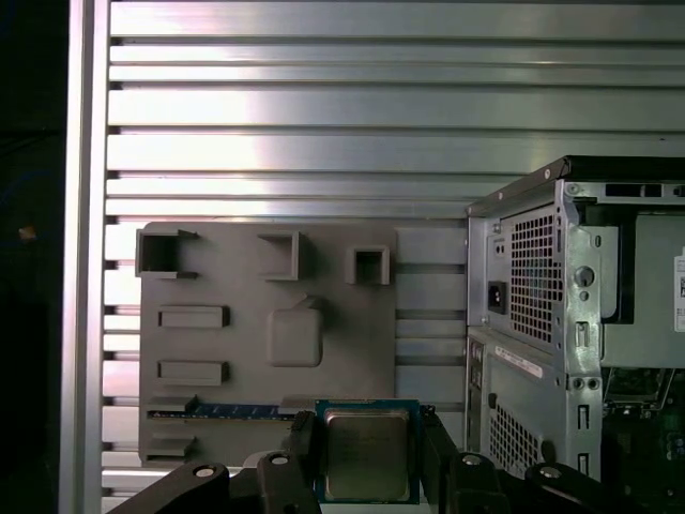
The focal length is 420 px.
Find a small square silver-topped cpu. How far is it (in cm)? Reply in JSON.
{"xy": [367, 463], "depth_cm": 14.3}
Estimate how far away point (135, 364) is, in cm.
36.9
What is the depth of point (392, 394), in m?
0.361
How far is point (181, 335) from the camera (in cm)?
36.2
